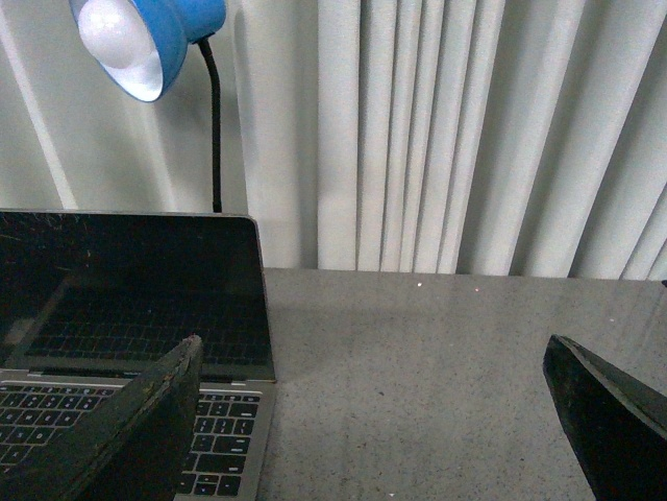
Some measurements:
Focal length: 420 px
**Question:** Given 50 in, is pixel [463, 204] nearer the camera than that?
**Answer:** Yes.

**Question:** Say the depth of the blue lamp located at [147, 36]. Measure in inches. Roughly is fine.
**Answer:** 14

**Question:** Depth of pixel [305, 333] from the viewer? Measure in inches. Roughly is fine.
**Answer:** 20

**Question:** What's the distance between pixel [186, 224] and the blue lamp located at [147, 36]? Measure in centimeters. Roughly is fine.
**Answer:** 17

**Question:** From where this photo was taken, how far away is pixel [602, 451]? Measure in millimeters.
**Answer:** 82

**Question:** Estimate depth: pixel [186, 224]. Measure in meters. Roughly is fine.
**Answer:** 0.32

